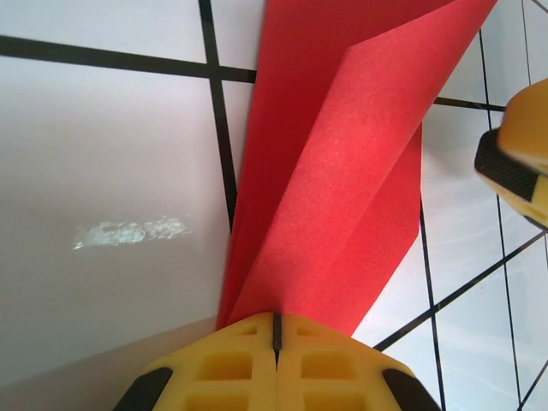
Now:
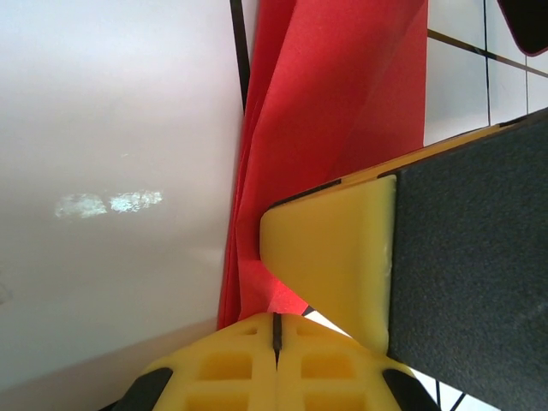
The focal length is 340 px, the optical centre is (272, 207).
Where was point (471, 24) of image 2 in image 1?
[470, 84]
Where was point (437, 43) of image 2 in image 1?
[436, 106]
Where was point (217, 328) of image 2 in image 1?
on the gripper
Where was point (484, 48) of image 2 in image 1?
[485, 101]
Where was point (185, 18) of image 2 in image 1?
[167, 134]
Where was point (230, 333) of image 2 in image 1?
on the gripper
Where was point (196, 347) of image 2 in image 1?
on the gripper
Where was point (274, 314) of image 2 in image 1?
on the gripper
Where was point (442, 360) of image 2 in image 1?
out of view
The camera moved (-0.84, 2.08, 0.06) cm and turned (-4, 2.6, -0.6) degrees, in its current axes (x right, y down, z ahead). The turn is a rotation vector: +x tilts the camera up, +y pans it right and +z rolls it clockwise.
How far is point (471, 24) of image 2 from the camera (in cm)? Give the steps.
Same point in image 1: (470, 84)
Lens distortion: small
Without the rotation = (470, 84) rotated by (4, -2.6, 0.6) degrees = (456, 62)
Shift in y = 62 − 24 = 38 px
Pixels from centre = 62 − 207 = -145 px
Depth = (focal length × move down − pixels from centre × move ahead) / shift = (340 × 2.08 − (-145) × 0.06) / 38 = (707.2 − (-8.7)) / 38 = 715.9 / 38 = 18.8 cm
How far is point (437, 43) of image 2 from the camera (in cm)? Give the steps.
Same point in image 1: (436, 106)
Lens distortion: small
Without the rotation = (436, 106) rotated by (4, -2.6, 0.6) degrees = (422, 84)
Shift in y = 84 − 43 = 41 px
Pixels from centre = 84 − 207 = -123 px
Depth = (focal length × move down − pixels from centre × move ahead) / shift = (340 × 2.08 − (-123) × 0.06) / 41 = (707.2 − (-7.38)) / 41 = 714.58 / 41 = 17.4 cm
